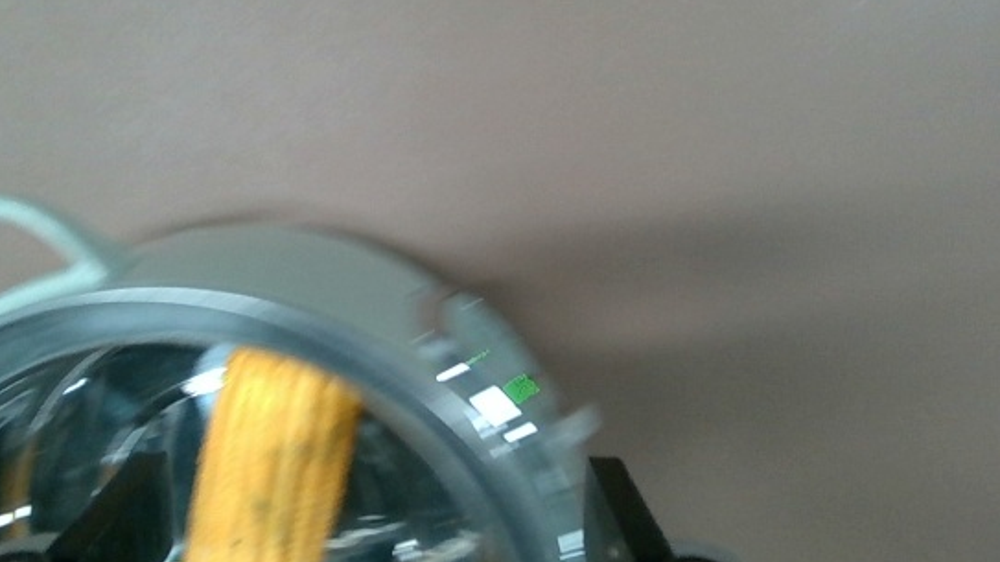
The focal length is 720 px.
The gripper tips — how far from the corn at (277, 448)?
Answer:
0.09 m.
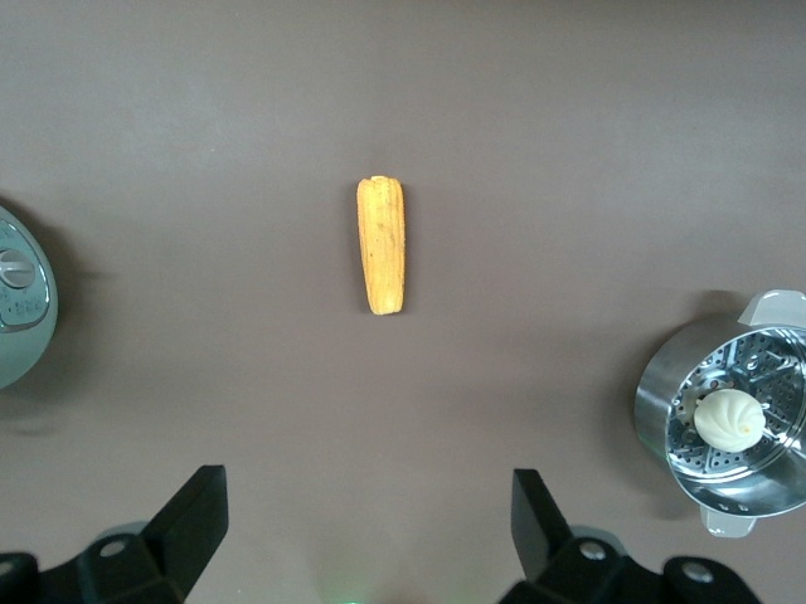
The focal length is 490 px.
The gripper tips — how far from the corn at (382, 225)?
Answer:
0.39 m.
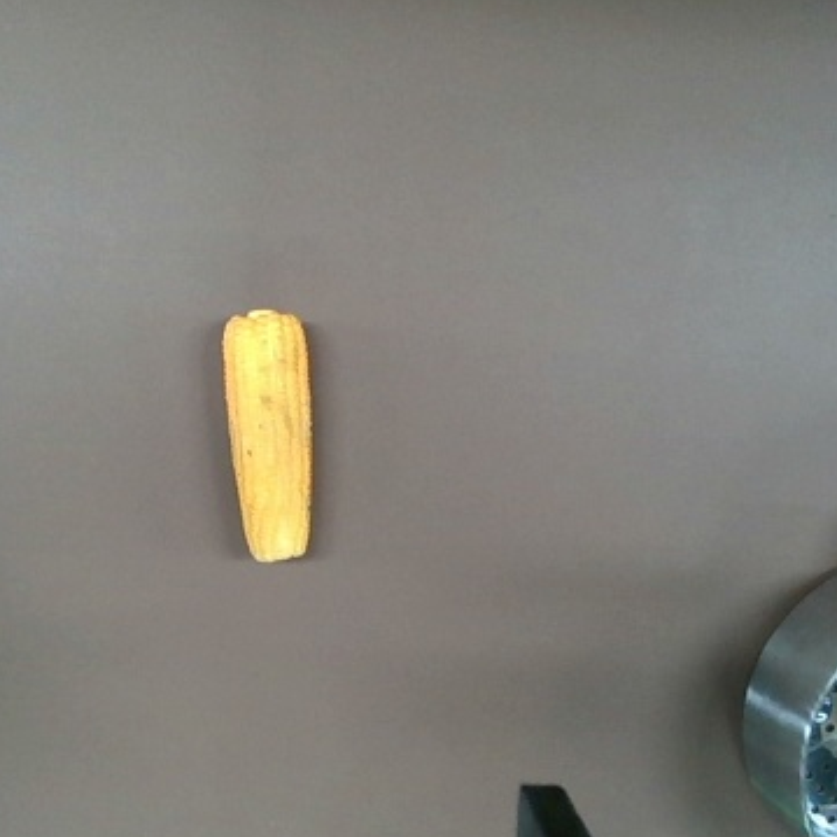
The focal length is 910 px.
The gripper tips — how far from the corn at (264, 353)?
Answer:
0.39 m.
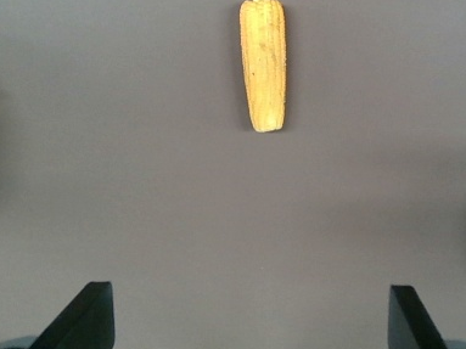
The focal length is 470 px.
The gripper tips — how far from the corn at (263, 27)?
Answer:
0.40 m.
